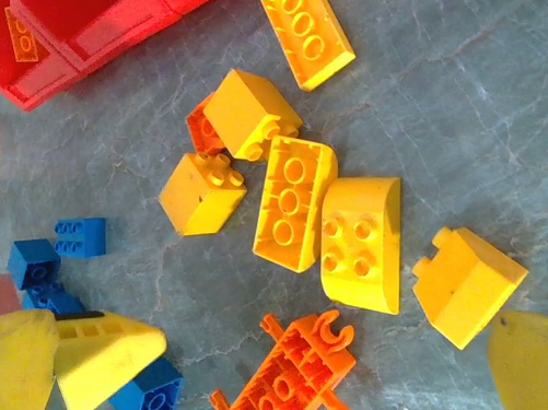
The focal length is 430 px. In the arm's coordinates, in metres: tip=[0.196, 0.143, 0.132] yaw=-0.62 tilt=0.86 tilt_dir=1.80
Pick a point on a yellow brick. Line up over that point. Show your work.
Yellow brick: at (361, 212)
Where the gripper would land: (437, 273)
Error right in the picture: about -0.035 m
Error up in the picture: about 0.023 m
Picture right, in the arm's axes = (cos(yaw), sin(yaw)) = (cos(-0.62), sin(-0.62)) = (0.814, -0.581)
Picture up, in the arm's axes = (-sin(yaw), cos(yaw)) = (0.581, 0.814)
Move = error right * picture right + error up * picture up = -0.035 * (0.814, -0.581) + 0.023 * (0.581, 0.814) = (-0.015, 0.039) m
New position = tip + move = (0.196, 0.143) + (-0.015, 0.039) = (0.181, 0.182) m
Length of the move = sqrt((-0.015)^2 + 0.039^2) = 0.042 m
Lined up before moving (within 0.02 m)? 0.042 >= 0.02, so no
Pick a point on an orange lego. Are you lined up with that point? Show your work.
Orange lego: at (307, 362)
Where the gripper would land: (437, 273)
Error right in the picture: about -0.063 m
Error up in the picture: about -0.049 m
Picture right, in the arm's axes = (cos(yaw), sin(yaw)) = (cos(-0.62), sin(-0.62)) = (0.814, -0.581)
Picture up, in the arm's axes = (-sin(yaw), cos(yaw)) = (0.581, 0.814)
Move = error right * picture right + error up * picture up = -0.063 * (0.814, -0.581) + (-0.049) * (0.581, 0.814) = (-0.080, -0.003) m
New position = tip + move = (0.196, 0.143) + (-0.080, -0.003) = (0.116, 0.140) m
Length of the move = sqrt((-0.080)^2 + (-0.003)^2) = 0.080 m
Lined up (within 0.02 m)? 0.080 >= 0.02, so no
